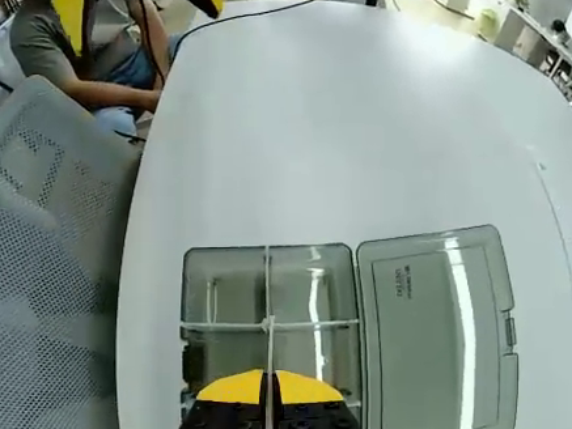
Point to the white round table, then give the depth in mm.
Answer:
(369, 114), 321 mm

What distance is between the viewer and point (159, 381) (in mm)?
177

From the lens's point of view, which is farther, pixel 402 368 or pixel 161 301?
pixel 161 301

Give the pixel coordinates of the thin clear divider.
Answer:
(270, 323)

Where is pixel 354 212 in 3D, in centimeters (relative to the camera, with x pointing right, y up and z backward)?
(6.4, 0.3, -25.5)

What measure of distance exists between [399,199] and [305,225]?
10.4 cm

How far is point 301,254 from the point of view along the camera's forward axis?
0.196 metres

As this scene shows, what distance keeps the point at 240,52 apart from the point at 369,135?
0.244 m

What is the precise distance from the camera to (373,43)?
1.381ft

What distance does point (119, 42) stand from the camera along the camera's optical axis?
2.102 ft

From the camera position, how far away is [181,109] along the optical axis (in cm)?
31.5

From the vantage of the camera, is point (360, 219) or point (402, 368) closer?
point (402, 368)

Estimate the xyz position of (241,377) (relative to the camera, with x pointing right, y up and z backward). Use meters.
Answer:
(-0.016, -0.063, -0.093)

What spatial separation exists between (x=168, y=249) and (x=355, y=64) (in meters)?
0.372

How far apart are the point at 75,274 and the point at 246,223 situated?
174 mm

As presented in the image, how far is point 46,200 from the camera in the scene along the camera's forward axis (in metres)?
0.182

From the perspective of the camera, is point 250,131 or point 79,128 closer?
point 79,128

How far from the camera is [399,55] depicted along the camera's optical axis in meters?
0.409

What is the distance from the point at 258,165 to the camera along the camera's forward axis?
0.901 feet

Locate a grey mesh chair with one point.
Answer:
[16, 323]
